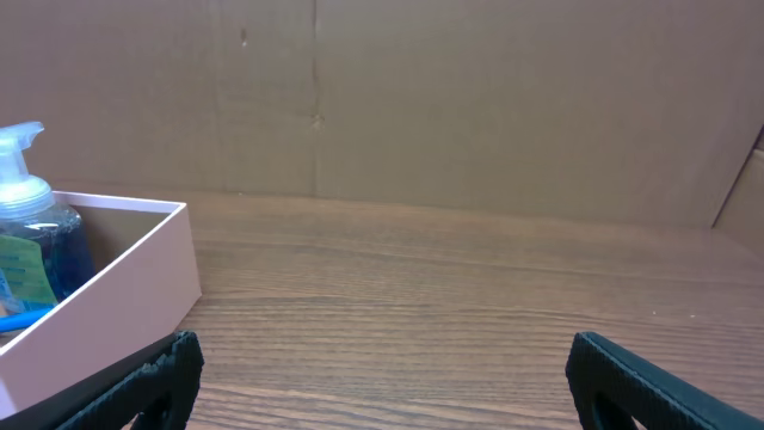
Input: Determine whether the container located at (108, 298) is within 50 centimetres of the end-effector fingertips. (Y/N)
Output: Y
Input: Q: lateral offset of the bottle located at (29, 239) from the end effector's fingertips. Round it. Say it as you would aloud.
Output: Twenty-seven centimetres to the left
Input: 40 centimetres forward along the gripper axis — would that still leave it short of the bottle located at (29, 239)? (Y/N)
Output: N
